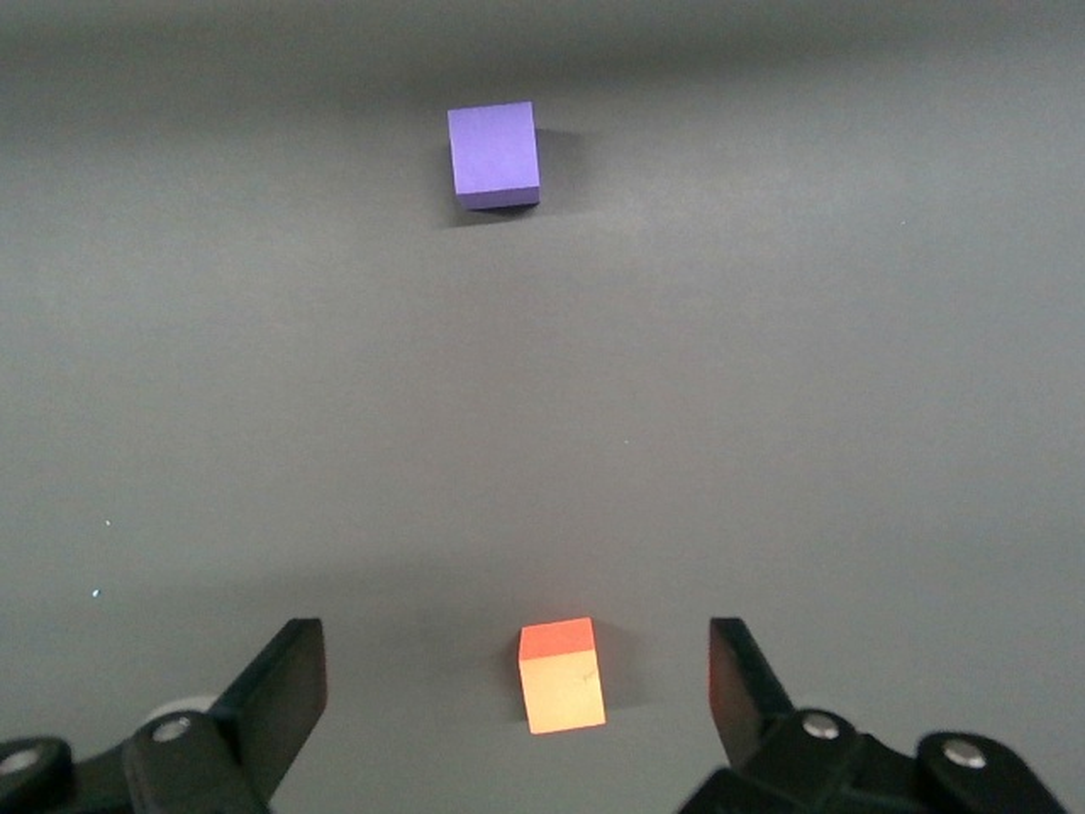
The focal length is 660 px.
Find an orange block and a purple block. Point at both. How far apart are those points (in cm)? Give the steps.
Orange block: pixel (560, 665), depth ≈ 51.6 cm
Purple block: pixel (495, 160), depth ≈ 46.5 cm
Gap in the image plane ≈ 38.2 cm
Depth gap = 51.6 - 46.5 = 5.1 cm
Straight-line distance = √(gap in the image plane² + depth gap²) = √(38.2² + 5.1²) = 38.5 cm
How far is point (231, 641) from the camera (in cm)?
57.2
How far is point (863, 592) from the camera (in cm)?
56.6
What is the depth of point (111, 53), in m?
0.516
